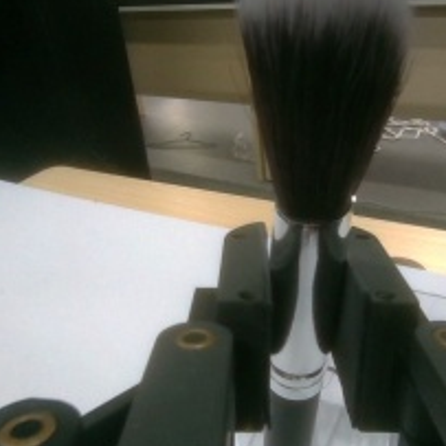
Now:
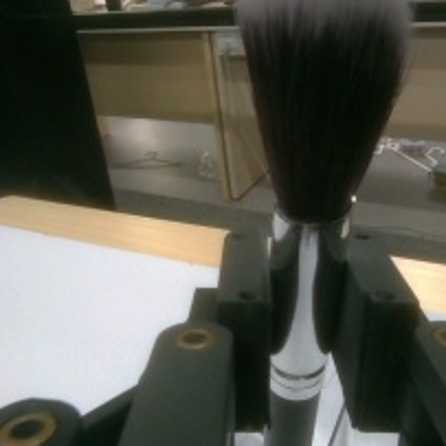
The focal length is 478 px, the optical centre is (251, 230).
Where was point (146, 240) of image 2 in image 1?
[193, 209]
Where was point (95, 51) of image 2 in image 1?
[136, 30]
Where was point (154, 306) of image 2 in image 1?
[206, 270]
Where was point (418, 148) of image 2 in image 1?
out of view
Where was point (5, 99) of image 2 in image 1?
[48, 76]
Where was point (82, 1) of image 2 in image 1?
out of view
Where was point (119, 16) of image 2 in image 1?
out of view
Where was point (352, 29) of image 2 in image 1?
on the gripper
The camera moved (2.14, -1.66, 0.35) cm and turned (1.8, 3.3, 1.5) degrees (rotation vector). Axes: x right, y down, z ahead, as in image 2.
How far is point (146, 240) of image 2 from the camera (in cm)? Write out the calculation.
In image 1: (193, 209)
Lens distortion: small
With the camera's turn undone = (193, 209) rotated by (-1.8, -3.3, -1.5) degrees = (165, 226)
Parallax in x = 165 - 146 = 19 px
Pixels from centre = 165 - 251 = -86 px
Depth = (focal length * move right - pixels from centre * move ahead) / parallax = (478 * 2.14 - (-86) * 0.35) / 19 = (1022.92 - (-30.1)) / 19 = 1053.02 / 19 = 55.4 cm
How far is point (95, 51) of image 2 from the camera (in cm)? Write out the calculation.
In image 1: (136, 30)
Lens distortion: small
With the camera's turn undone = (136, 30) rotated by (-1.8, -3.3, -1.5) degrees = (103, 48)
Parallax in x = 103 - 95 = 8 px, too small to triangulate
Depth by eye: about 184.8 cm
